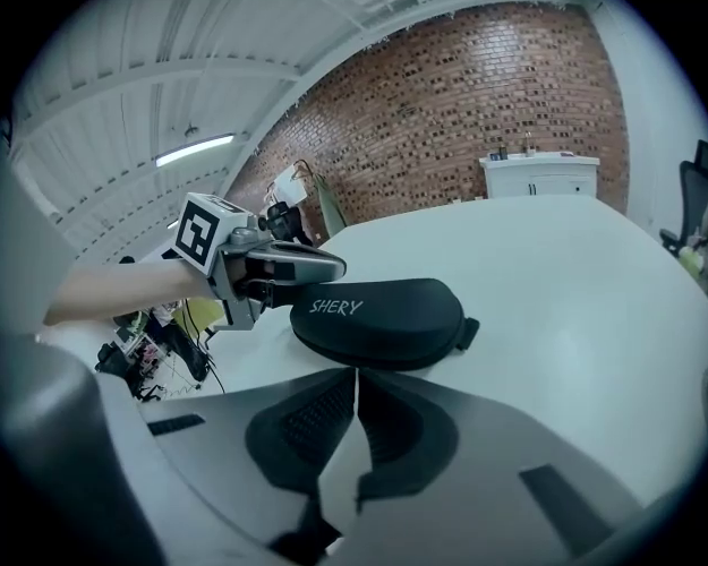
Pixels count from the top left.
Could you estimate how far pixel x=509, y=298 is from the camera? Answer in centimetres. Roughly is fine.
14 cm
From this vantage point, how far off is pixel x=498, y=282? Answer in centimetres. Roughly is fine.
16 cm
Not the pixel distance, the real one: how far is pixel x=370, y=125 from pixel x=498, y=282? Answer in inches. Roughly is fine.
89 in
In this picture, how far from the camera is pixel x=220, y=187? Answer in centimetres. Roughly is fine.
380 cm
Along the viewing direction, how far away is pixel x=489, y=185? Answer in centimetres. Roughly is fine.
118 cm
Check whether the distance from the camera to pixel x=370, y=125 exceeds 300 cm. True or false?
False
